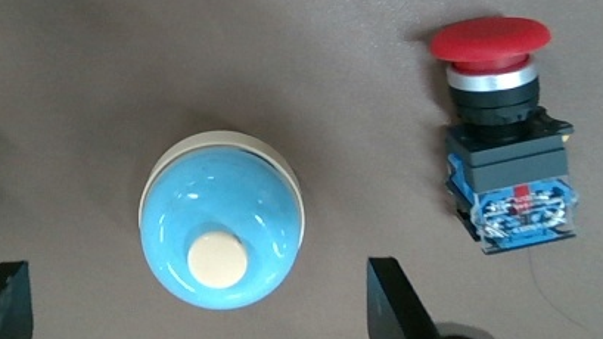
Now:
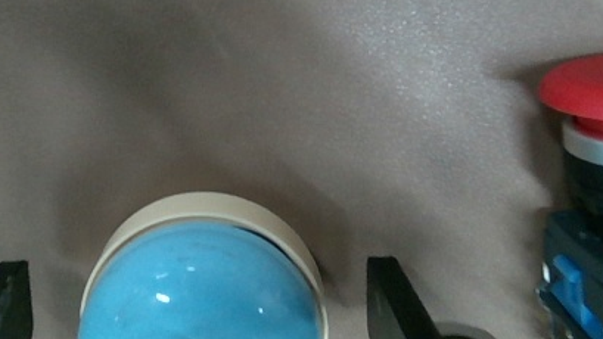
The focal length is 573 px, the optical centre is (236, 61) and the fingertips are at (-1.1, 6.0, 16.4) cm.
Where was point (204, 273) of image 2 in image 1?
[219, 178]
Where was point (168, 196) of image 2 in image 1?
[191, 135]
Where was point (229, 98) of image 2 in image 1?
[227, 66]
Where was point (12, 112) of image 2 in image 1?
[82, 86]
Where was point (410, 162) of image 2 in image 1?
[353, 101]
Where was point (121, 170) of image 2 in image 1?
[158, 120]
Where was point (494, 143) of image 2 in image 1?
[408, 84]
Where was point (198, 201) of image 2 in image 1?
[211, 136]
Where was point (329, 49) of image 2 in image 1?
[293, 28]
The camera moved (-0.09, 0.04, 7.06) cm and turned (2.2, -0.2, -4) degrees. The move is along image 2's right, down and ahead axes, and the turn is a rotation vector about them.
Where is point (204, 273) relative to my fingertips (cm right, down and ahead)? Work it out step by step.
Same point in image 1: (219, 178)
Lens distortion: small
With the camera's turn undone = (219, 178) rotated by (-2.2, 0.2, 4) degrees = (212, 200)
Shift in y = 200 - 273 = -73 px
Pixels from centre = 200 - 61 = 139 px
Depth = (focal length · move down - pixels from centre · move ahead) / shift = (573 · 0.04 - 139 · 7.06) / (-73) = (22.92 - 981.34) / (-73) = -958.42 / (-73) = 13.1 cm
Right of the camera = (x - centre x) · depth / focal length = (204 - 236) · 13.1 / 573 = -0.7 cm
Down from the camera = (y - centre y) · depth / focal length = (273 - 61) · 13.1 / 573 = 4.8 cm
Offset = (right, down, depth) - fingertips = (-0.7, 4.8, 13.1) - (-1.1, 6.0, 16.4) = (0.4, -1.2, -3.3) cm
Between the fingers? maybe
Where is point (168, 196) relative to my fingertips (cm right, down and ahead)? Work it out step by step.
Same point in image 1: (191, 135)
Lens distortion: small
With the camera's turn undone = (191, 135) rotated by (-2.2, 0.2, 4) degrees = (187, 154)
Shift in y = 154 - 196 = -42 px
Pixels from centre = 154 - 61 = 93 px
Depth = (focal length · move down - pixels from centre · move ahead) / shift = (573 · 0.04 - 93 · 7.06) / (-42) = (22.92 - 656.58) / (-42) = -633.66 / (-42) = 15.1 cm
Right of the camera = (x - centre x) · depth / focal length = (168 - 236) · 15.1 / 573 = -1.8 cm
Down from the camera = (y - centre y) · depth / focal length = (196 - 61) · 15.1 / 573 = 3.6 cm
Offset = (right, down, depth) - fingertips = (-1.8, 3.6, 15.1) - (-1.1, 6.0, 16.4) = (-0.7, -2.4, -1.3) cm
Between the fingers? no
